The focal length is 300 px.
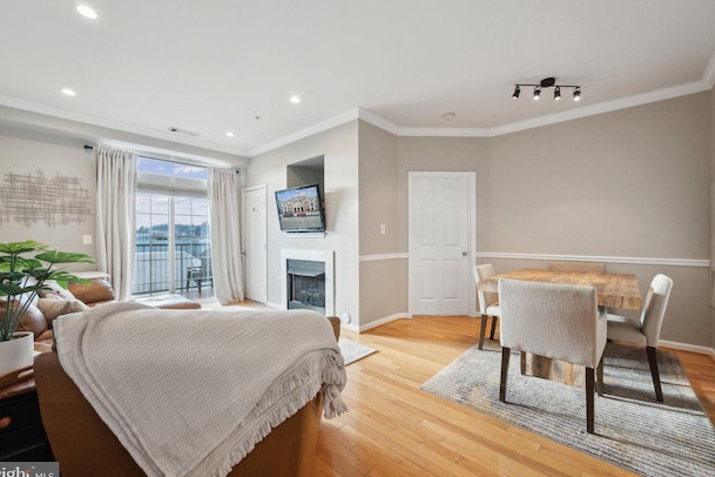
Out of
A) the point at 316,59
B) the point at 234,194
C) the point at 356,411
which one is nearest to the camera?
the point at 356,411

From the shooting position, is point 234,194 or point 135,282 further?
point 234,194

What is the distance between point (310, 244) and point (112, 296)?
235 cm

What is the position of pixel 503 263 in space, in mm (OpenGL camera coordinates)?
(1953, -340, -4037)

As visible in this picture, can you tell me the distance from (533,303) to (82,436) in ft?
7.05

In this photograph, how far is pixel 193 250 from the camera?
4903 mm

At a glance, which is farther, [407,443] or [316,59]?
[316,59]

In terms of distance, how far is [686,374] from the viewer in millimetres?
2443

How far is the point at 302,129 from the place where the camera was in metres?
4.14

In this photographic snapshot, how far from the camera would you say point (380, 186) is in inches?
152

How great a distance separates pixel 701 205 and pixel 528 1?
8.83ft

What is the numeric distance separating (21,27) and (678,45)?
483 cm

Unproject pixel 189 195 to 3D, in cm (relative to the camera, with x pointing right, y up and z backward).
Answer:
(-275, 70, -483)

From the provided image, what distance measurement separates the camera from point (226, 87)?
296 centimetres

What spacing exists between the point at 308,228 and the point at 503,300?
2.68 meters

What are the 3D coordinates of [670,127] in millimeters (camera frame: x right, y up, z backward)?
(3134, 1110, -3028)

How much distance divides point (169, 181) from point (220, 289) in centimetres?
188

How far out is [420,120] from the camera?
385 cm

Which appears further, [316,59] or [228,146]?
[228,146]

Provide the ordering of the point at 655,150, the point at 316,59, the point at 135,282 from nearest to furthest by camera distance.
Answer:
the point at 316,59
the point at 655,150
the point at 135,282

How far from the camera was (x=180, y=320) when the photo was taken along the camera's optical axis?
100 cm

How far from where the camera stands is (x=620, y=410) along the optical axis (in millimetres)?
1932

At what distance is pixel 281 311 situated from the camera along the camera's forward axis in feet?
3.81
